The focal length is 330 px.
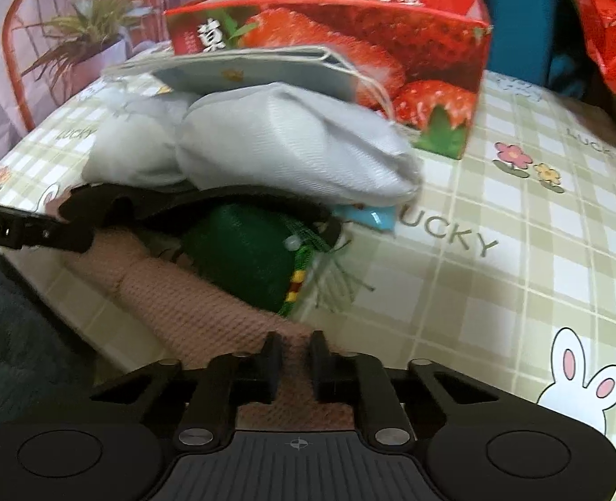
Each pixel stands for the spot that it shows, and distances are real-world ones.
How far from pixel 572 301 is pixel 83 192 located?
371mm

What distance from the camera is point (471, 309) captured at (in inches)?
7.24

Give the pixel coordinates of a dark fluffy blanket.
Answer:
(7, 328)

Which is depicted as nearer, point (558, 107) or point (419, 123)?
point (419, 123)

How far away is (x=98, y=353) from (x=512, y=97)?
0.530m

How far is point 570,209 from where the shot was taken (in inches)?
8.97

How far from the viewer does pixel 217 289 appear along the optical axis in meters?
0.177

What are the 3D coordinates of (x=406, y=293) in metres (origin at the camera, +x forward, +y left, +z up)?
(0.194, -0.059, -0.026)

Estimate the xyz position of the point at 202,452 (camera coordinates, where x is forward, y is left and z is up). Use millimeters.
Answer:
(50, 19, -36)

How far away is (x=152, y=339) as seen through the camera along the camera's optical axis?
0.187 m

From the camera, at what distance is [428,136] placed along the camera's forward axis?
26.3 centimetres

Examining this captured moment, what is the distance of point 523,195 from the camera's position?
240 millimetres

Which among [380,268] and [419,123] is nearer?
[380,268]

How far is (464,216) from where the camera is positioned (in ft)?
0.751

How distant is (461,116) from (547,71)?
369 mm

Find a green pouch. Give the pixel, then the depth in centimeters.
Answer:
[243, 257], 17.4 centimeters

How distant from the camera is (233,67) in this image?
0.182 meters

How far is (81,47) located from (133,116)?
0.499 meters
